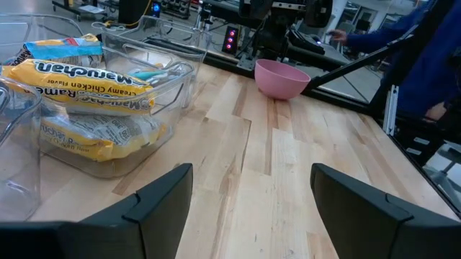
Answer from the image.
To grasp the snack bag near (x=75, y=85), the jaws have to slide left.
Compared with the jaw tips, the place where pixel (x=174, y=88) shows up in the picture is higher.
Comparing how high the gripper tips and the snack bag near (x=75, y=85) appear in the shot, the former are lower.
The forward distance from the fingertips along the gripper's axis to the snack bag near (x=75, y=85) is 12.1 centimeters.
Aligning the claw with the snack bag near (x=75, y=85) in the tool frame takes 15.7 centimeters to the left and 2.2 centimeters up.
